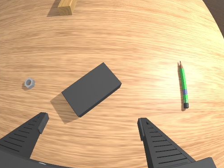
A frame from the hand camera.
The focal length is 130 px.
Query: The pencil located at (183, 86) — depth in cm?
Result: 23.3cm, roughly.
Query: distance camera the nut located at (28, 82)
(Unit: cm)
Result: Roughly 21.9cm from the viewpoint.
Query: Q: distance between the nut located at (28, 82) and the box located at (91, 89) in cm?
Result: Close to 14.0cm.
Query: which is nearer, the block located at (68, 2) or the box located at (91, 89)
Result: The box, by the look of it.
